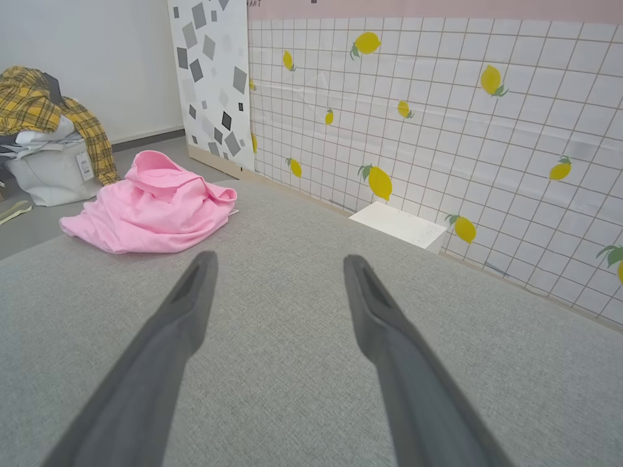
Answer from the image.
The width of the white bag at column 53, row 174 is 29 cm.
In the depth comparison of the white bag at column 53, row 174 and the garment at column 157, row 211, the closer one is the garment.
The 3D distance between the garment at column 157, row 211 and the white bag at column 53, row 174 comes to 112 cm.
